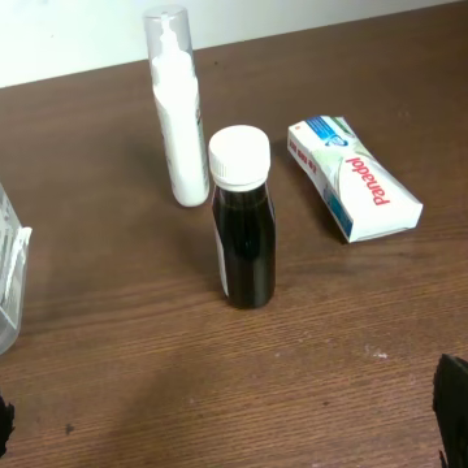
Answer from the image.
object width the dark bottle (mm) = 32
